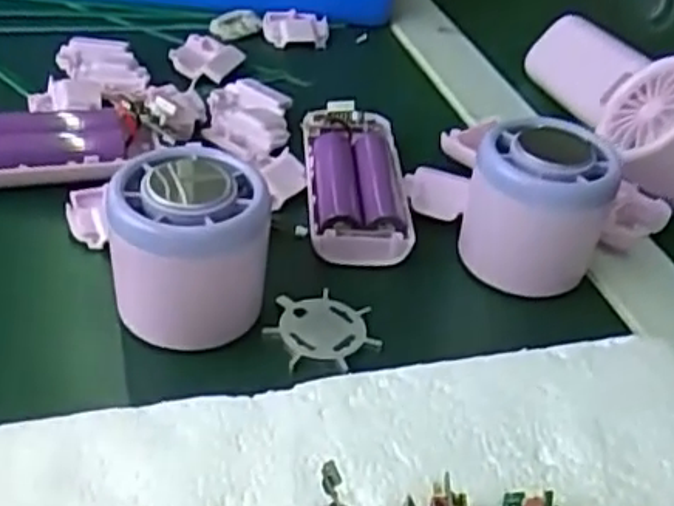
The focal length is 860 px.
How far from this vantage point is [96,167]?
0.37 m

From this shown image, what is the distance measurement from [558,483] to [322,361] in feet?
0.30

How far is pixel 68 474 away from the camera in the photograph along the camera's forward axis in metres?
0.25

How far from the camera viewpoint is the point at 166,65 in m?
0.47

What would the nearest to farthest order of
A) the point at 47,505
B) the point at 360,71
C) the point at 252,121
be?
1. the point at 47,505
2. the point at 252,121
3. the point at 360,71

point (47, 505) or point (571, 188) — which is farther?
point (571, 188)

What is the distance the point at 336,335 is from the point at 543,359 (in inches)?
2.96

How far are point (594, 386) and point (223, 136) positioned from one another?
0.679ft

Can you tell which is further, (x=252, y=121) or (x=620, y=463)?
(x=252, y=121)

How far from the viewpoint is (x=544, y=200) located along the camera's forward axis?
1.088 feet

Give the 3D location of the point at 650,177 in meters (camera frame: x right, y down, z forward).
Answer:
(0.140, -0.034, 0.391)

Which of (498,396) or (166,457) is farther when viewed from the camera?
(498,396)

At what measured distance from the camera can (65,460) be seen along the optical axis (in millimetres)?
255

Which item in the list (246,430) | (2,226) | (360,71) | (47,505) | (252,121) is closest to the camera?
(47,505)

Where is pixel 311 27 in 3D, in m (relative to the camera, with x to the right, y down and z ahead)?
(-0.015, -0.133, 0.516)

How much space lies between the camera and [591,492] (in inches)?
10.38

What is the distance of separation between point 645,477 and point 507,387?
5.2 cm

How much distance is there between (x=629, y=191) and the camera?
395mm

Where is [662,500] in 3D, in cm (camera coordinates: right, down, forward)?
(10.0, 7.6, 26.2)

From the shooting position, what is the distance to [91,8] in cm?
52.0

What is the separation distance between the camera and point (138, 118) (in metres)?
0.40

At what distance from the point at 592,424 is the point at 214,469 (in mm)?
126

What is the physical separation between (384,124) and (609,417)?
0.19 m
